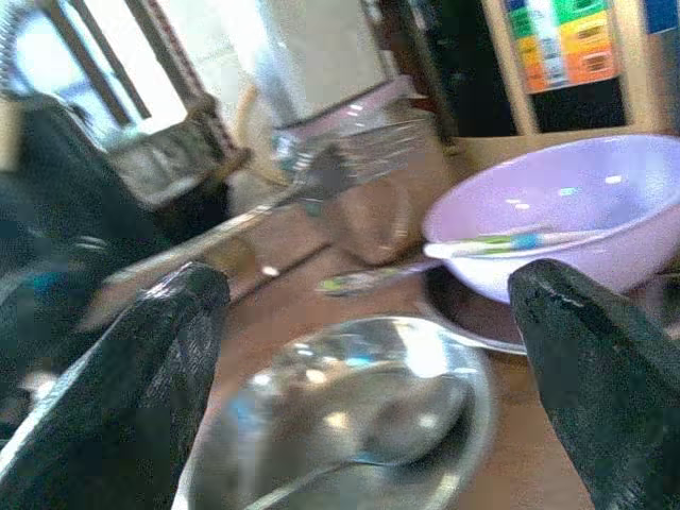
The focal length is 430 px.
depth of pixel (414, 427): 21.1 centimeters.
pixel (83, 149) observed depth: 36.7 centimeters.
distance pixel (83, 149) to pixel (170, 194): 12.5 centimeters.
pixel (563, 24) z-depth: 27.2 centimeters.
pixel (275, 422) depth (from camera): 25.9 centimeters.
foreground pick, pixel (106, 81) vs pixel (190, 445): Pixel (190, 445).
